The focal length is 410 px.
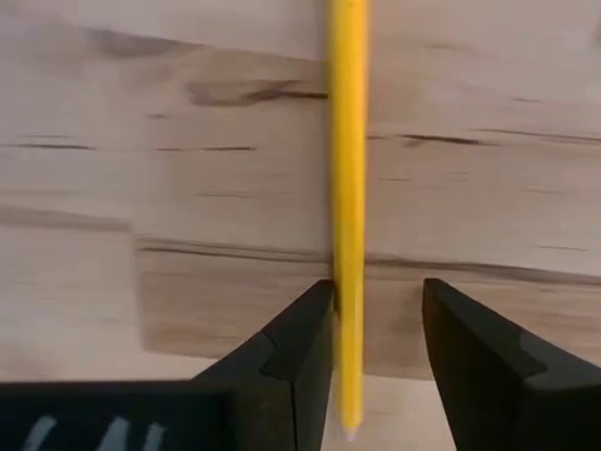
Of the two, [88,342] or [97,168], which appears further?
[88,342]

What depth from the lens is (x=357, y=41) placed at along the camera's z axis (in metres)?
0.083

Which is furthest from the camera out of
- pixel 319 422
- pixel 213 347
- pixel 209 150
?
pixel 213 347

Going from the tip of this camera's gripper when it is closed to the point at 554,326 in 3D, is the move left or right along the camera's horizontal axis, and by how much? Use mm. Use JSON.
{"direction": "right", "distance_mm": 53}

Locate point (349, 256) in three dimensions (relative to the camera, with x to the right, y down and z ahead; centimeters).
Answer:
(1.3, 0.8, 10.3)

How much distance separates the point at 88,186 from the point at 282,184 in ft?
0.159

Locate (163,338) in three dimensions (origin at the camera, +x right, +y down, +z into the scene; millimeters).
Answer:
(-40, 34, 126)

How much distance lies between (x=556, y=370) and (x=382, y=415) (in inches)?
3.49

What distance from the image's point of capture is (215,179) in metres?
0.102

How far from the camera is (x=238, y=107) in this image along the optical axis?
0.094 m

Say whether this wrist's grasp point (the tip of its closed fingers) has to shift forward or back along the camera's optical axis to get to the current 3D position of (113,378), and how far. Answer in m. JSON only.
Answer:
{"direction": "forward", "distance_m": 0.027}

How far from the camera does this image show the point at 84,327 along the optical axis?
0.415 feet

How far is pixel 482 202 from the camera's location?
0.325 feet

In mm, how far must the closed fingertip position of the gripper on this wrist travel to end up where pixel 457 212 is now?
29

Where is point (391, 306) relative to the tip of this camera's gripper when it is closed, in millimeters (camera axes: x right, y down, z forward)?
(3, 5, 7)

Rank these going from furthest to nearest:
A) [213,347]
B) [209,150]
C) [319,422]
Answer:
[213,347], [209,150], [319,422]

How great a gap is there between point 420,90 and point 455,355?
0.058 meters

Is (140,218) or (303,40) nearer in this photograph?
(303,40)

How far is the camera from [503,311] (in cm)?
11.2

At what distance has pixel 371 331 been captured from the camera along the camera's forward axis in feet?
0.389

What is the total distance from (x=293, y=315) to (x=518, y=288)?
6.9 centimetres

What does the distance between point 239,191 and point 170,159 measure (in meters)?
0.018

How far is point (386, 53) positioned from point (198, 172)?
0.171ft

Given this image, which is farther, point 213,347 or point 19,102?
point 213,347

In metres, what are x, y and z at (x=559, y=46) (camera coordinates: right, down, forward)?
(0.057, -0.039, 0.082)

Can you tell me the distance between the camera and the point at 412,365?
4.85 inches

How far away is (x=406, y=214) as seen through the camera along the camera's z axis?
0.336ft
